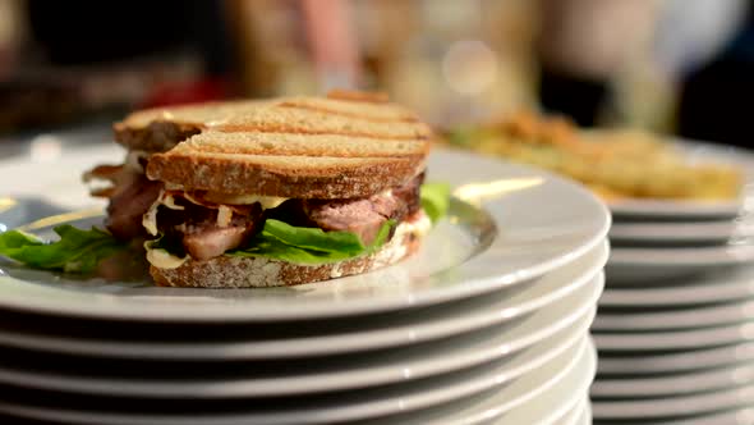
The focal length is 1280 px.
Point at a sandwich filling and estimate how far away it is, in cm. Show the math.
Position in the image: (239, 215)
Endpoints: (109, 213), (421, 218)
Size in pixels = √((421 − 109)² + (218 − 213)²) = 312 px
Physical size ≈ 11.8 cm
Depth = focal length × physical size ÷ size in pixels = 1280 × 11.8 ÷ 312 = 48.4 cm
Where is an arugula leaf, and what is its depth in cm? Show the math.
Position in the image: (309, 243)
Endpoints: (226, 252), (386, 240)
Size in pixels = √((386 − 226)² + (252 − 240)²) = 160 px
Physical size ≈ 6.0 cm
Depth = focal length × physical size ÷ size in pixels = 1280 × 6.0 ÷ 160 = 48.0 cm
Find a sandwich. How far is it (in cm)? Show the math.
Position in the image: (270, 190)
Endpoints: (96, 195), (423, 177)
Size in pixels = √((423 − 96)² + (195 − 177)²) = 327 px
Physical size ≈ 12.5 cm
Depth = focal length × physical size ÷ size in pixels = 1280 × 12.5 ÷ 327 = 48.9 cm
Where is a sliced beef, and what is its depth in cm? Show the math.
Position in the image: (366, 210)
Endpoints: (309, 219), (418, 200)
Size in pixels = √((418 − 309)² + (219 − 200)²) = 111 px
Physical size ≈ 4.3 cm
Depth = focal length × physical size ÷ size in pixels = 1280 × 4.3 ÷ 111 = 49.6 cm
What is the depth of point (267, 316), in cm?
39.1
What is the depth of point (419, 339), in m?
0.40
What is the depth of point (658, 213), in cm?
56.1
